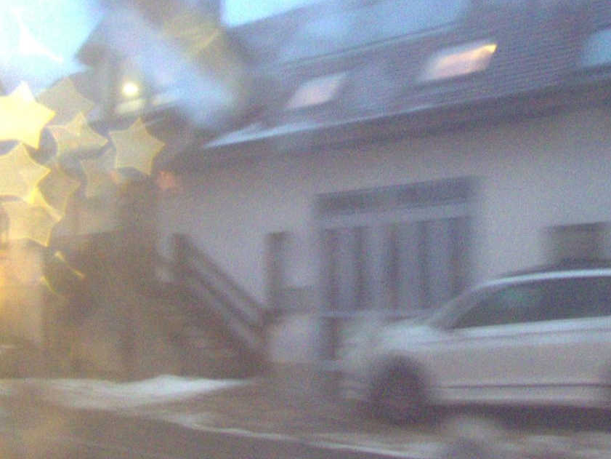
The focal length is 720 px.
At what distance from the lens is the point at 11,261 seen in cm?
1693

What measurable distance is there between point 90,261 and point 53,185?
5.99ft

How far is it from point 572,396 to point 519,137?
14.2 ft

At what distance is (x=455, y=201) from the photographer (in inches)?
425

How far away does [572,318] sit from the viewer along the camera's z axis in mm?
7117

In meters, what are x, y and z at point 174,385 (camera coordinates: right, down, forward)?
(-2.05, 2.39, 11.48)

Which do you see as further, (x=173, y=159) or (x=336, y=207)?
(x=173, y=159)

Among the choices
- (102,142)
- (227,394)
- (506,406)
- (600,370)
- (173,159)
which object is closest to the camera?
(600,370)

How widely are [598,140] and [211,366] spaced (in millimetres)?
6520

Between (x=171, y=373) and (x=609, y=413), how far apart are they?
8.49m

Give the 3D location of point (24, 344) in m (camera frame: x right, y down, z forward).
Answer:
(-6.19, 2.48, 16.30)

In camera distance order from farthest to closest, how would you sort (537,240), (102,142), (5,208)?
1. (5,208)
2. (102,142)
3. (537,240)

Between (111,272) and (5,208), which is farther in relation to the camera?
(5,208)

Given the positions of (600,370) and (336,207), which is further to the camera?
(336,207)

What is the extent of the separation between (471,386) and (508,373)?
439mm

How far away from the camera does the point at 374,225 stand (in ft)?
37.9

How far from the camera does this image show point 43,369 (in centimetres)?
1382

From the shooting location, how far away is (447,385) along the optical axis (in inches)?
305

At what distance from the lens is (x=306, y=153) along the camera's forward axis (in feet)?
39.9

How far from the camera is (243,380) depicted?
12482 millimetres

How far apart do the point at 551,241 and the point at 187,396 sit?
5.76 m

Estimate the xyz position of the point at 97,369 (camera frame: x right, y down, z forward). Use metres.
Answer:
(-4.13, 2.72, 14.60)

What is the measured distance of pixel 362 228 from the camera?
11.7 m
